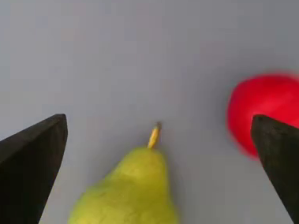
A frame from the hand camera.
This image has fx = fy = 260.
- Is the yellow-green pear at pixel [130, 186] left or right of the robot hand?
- Left.
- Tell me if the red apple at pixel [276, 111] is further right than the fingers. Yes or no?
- Yes.
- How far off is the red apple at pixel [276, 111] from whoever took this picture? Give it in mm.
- 160 millimetres.
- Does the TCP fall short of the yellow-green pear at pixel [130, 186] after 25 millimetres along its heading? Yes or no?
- Yes.
